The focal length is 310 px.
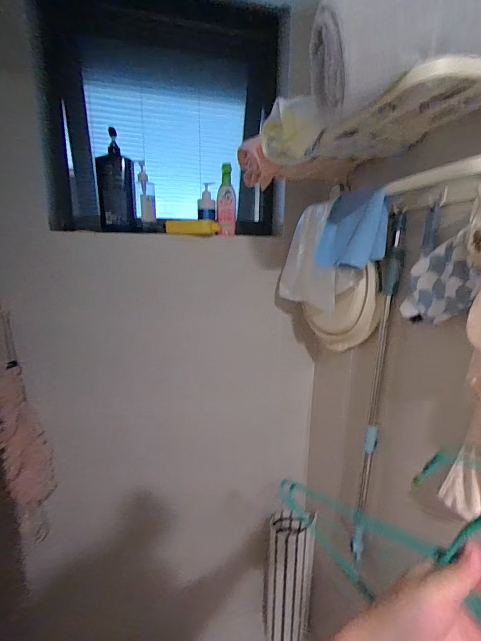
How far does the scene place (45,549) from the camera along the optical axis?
3.624 feet

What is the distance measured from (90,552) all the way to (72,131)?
1.559 metres

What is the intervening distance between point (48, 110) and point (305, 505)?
1.697 m

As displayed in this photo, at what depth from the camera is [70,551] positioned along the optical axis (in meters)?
1.177

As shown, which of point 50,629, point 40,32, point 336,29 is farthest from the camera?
point 50,629

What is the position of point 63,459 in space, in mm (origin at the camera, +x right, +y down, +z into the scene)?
(-590, 462, 1037)

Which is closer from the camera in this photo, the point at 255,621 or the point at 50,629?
the point at 50,629

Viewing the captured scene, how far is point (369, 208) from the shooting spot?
0.621 meters

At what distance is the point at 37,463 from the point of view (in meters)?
0.986

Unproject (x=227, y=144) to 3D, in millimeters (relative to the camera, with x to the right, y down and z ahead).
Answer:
(-48, -644, 1139)

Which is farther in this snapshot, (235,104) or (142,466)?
(142,466)

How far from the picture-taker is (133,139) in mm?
986

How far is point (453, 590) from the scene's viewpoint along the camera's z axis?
260 mm

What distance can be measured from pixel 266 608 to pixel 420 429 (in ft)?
3.792

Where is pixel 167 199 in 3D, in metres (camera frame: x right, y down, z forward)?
(-0.254, -0.422, 1.089)

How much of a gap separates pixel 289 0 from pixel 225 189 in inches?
21.96

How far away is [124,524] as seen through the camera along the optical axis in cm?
129.2

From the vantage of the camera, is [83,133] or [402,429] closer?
[402,429]

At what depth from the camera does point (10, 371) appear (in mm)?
860

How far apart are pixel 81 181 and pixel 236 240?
57.6 centimetres

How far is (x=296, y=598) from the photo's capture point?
1.196 metres

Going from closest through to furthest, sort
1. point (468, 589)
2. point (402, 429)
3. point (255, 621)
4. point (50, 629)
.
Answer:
point (468, 589) → point (402, 429) → point (50, 629) → point (255, 621)

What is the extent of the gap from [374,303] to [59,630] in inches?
65.13
